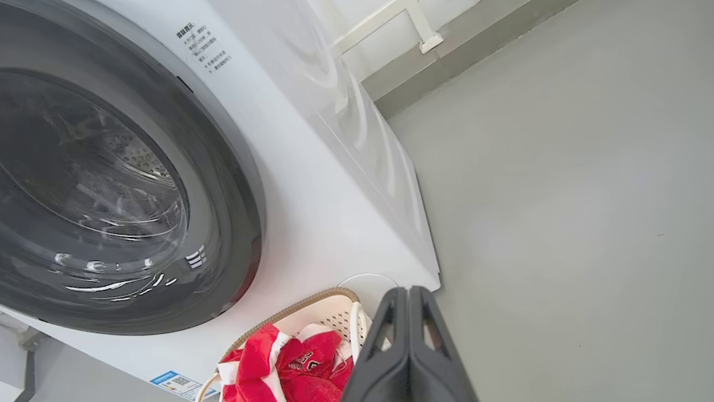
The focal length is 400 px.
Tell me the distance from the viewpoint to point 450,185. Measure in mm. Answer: The camera is 847 millimetres from point 450,185.
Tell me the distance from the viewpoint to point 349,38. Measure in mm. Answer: The camera is 1267 millimetres from point 349,38.
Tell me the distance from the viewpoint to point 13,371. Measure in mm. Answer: The camera is 1574 millimetres from point 13,371.
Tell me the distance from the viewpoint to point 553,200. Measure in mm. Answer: The camera is 636 millimetres from point 553,200.
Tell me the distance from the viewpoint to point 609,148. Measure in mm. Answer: The camera is 637 millimetres from point 609,148.
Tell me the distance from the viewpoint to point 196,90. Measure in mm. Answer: The camera is 431 millimetres from point 196,90.
